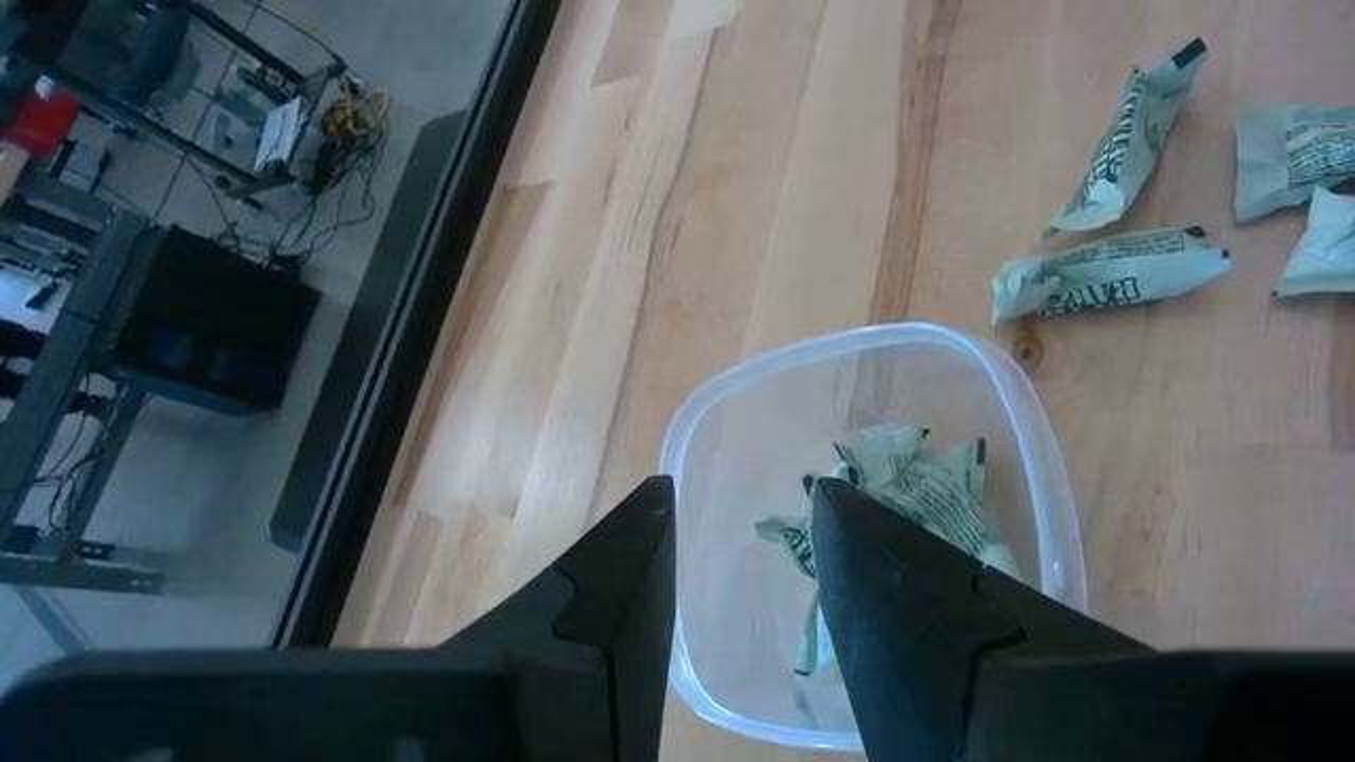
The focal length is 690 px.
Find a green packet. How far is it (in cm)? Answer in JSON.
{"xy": [1131, 267], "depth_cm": 16.7}
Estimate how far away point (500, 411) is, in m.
0.306
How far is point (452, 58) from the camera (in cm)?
243.5
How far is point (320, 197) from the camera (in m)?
2.702
